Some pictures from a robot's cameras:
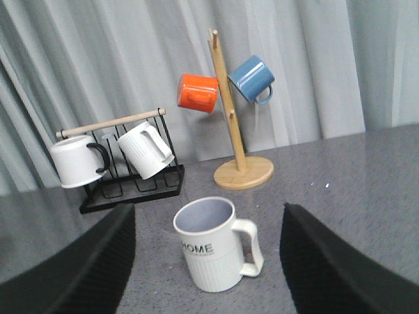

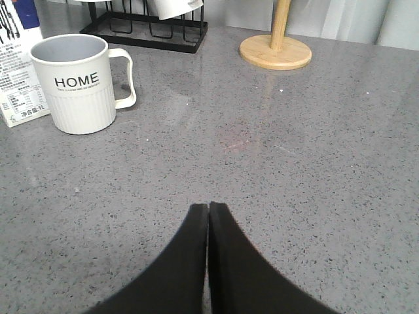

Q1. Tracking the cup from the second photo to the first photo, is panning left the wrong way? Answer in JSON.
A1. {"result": "yes"}

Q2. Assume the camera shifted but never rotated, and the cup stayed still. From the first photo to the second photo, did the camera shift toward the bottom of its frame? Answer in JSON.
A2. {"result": "yes"}

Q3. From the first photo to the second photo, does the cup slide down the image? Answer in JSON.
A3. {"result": "no"}

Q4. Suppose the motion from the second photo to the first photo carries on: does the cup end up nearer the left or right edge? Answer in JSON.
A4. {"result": "right"}

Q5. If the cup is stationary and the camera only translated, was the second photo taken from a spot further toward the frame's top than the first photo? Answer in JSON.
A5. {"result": "no"}

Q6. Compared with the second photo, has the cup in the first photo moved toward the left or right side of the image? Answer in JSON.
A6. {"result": "right"}

